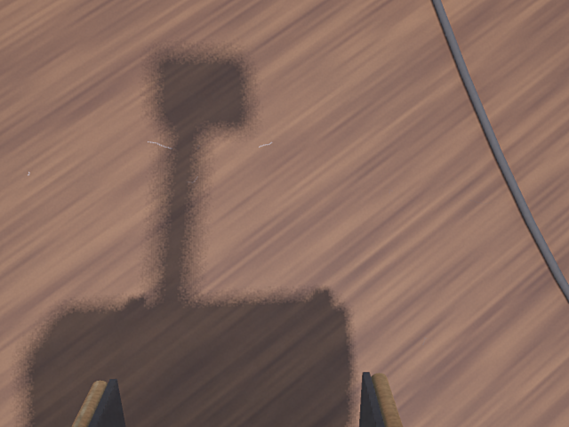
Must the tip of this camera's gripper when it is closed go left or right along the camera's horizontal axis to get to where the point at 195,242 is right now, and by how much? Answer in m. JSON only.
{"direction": "left", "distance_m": 0.023}

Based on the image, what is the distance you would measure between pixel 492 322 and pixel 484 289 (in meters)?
0.013

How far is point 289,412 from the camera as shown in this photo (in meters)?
0.175

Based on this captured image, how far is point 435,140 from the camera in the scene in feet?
0.634

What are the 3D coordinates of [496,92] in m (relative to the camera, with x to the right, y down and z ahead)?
(0.089, -0.051, 0.198)

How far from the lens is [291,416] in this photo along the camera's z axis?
0.175 metres

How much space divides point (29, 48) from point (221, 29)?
76 mm

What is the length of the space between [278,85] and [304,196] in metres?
0.046

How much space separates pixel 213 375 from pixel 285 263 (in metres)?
0.049

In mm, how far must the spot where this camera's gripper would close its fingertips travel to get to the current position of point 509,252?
125

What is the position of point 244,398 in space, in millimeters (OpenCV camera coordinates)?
(-15, 68, 174)

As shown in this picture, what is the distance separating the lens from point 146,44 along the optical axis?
19.0 cm

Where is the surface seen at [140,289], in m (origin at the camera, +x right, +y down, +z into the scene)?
(-0.054, 0.028, 0.177)

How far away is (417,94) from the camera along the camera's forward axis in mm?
195

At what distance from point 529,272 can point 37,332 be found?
0.190 m

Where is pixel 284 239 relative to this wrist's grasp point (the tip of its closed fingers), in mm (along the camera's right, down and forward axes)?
(11, -42, 58)

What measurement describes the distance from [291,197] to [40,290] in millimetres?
99

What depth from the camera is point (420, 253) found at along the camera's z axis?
0.186 meters

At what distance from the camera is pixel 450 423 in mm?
178

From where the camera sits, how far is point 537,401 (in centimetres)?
18.2

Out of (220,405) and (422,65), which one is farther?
(422,65)

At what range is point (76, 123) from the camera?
18.3cm
